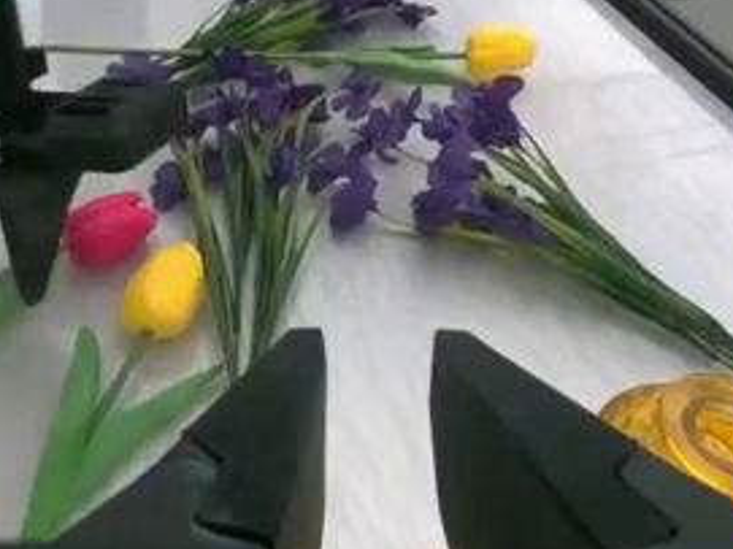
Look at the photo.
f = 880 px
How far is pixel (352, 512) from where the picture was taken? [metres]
It's roughly 0.356 metres from the lens.
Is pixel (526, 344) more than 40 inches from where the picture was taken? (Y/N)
N
